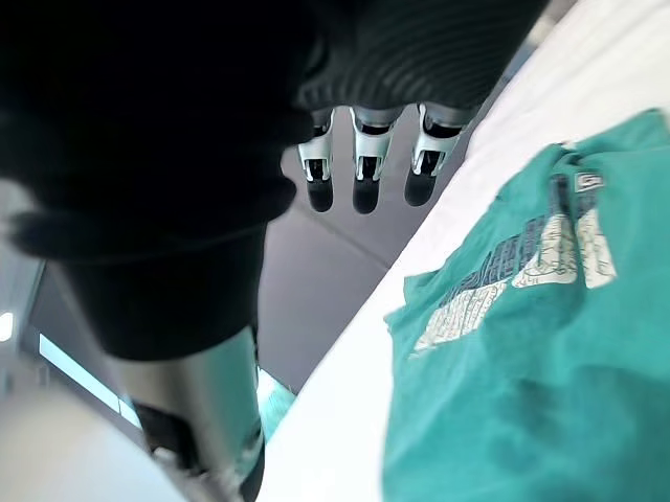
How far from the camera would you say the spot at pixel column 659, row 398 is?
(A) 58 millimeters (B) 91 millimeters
(B)
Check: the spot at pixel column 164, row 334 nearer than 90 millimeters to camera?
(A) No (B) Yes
(B)
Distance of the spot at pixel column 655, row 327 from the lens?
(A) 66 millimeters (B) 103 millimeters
(B)
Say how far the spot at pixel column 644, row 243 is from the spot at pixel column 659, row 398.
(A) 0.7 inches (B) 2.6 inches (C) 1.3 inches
(B)
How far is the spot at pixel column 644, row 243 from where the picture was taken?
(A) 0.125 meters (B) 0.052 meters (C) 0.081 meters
(A)
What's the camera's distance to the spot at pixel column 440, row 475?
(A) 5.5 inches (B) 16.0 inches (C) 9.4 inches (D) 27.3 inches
(A)
